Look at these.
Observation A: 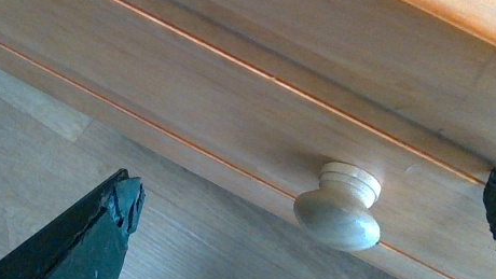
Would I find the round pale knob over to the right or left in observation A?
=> Right
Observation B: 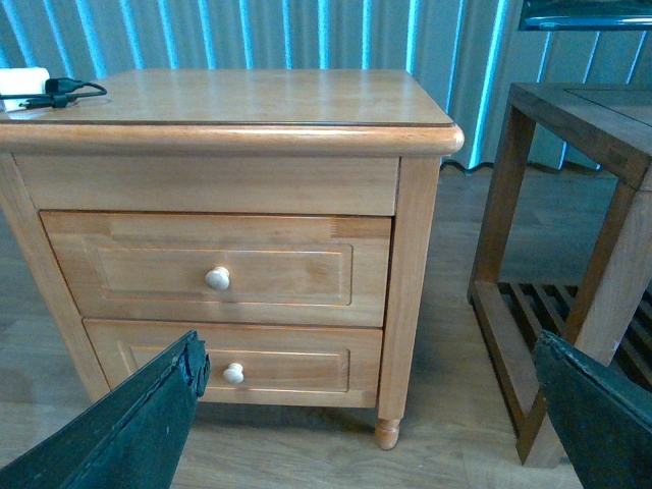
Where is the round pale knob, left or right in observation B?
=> Left
